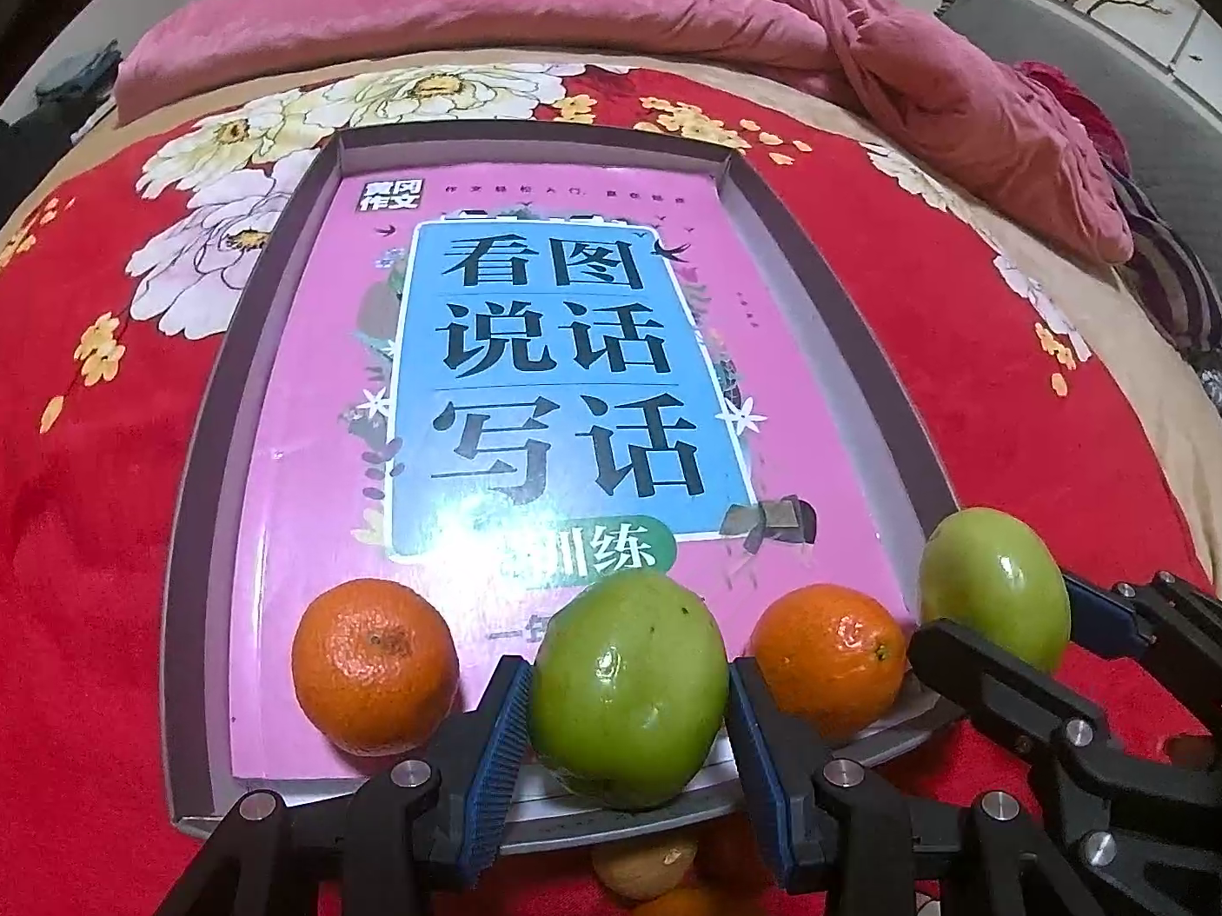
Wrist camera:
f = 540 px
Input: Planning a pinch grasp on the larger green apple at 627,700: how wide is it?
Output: 4 cm
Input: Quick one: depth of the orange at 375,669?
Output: 10 cm
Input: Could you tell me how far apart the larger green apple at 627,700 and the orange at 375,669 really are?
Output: 5 cm
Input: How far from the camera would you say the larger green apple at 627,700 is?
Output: 10 cm
